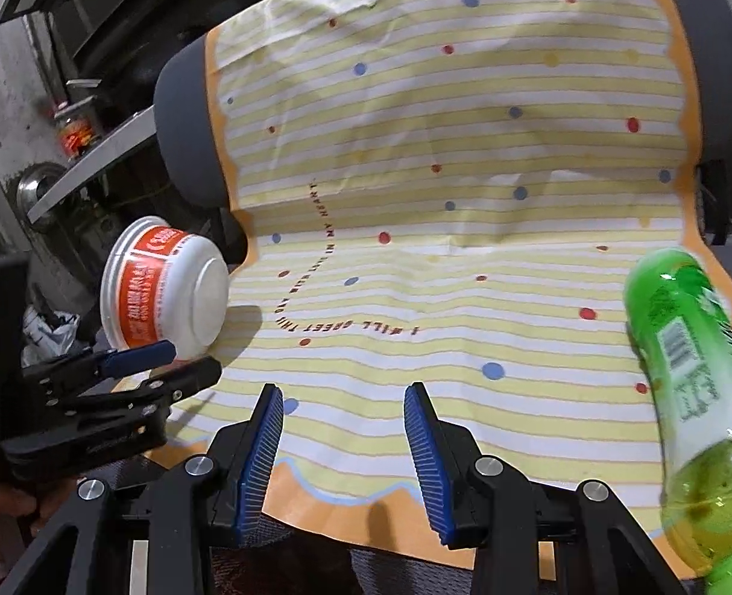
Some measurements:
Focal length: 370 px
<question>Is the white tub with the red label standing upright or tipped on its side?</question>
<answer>The tub is tipped on its side.</answer>
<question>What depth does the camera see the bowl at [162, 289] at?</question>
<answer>The camera is 0.266 meters from the bowl at [162, 289].</answer>
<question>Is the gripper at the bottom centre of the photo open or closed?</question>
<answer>The gripper is open.</answer>
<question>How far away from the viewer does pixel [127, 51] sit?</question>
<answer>Looks like 0.856 meters.</answer>
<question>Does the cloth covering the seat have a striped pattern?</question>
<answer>Yes, it does.</answer>
